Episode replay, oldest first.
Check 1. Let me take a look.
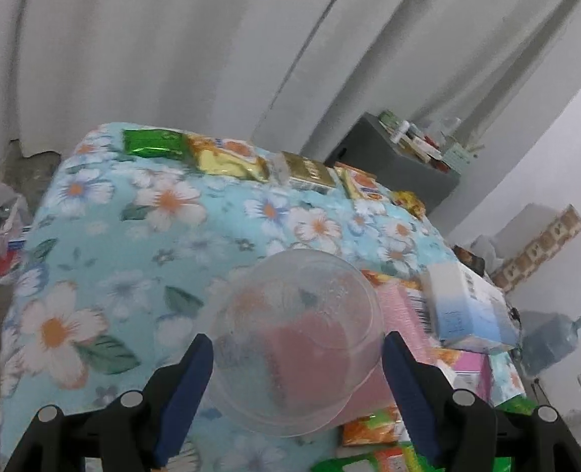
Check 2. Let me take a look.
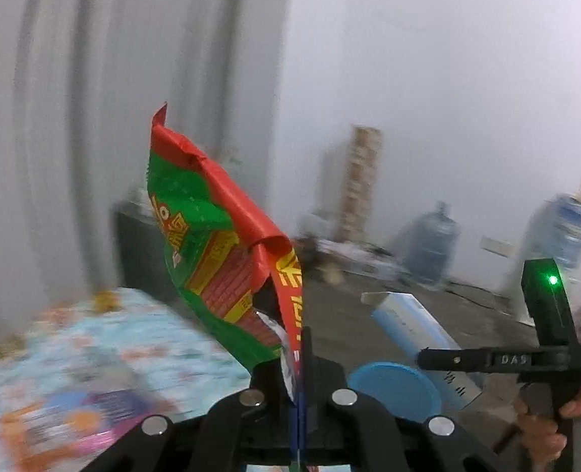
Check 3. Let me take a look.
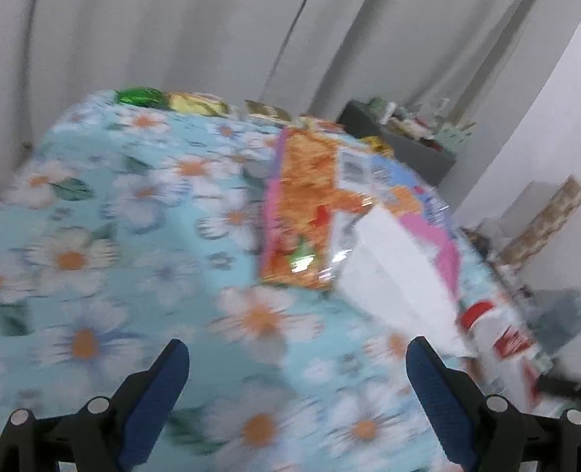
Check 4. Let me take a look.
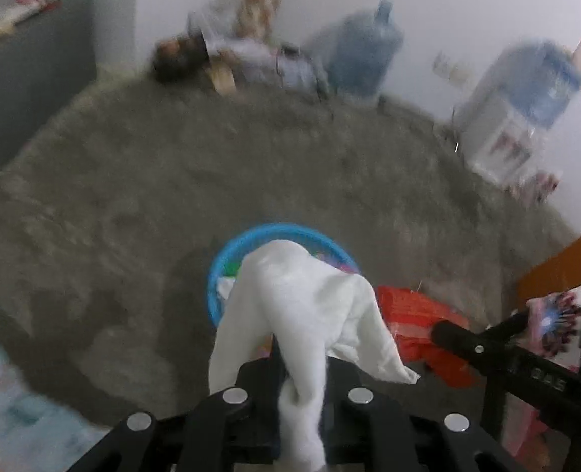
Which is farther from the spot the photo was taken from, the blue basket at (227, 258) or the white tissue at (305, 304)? The blue basket.
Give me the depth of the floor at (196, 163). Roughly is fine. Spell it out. Eighty-four centimetres.
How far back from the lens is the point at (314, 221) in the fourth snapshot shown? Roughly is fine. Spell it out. Eighty-three centimetres.
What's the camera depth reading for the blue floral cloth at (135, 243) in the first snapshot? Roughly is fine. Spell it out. Twenty-two centimetres.
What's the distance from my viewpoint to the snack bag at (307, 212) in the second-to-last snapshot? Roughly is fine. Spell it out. Twenty-four centimetres.
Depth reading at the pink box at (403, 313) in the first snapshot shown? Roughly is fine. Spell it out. Twenty-one centimetres.
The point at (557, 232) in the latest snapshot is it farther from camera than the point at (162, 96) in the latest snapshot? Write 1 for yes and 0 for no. 1
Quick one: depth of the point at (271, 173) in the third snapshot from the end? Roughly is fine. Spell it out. One hundred fifty-six centimetres.
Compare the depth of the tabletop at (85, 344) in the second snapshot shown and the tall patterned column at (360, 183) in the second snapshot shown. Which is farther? The tall patterned column.
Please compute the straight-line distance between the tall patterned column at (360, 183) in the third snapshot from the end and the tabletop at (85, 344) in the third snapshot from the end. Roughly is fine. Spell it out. One hundred fifty-seven centimetres.
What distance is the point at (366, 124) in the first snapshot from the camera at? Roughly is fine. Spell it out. One hundred twenty-one centimetres.
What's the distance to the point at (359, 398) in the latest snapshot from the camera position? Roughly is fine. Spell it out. Eight centimetres.
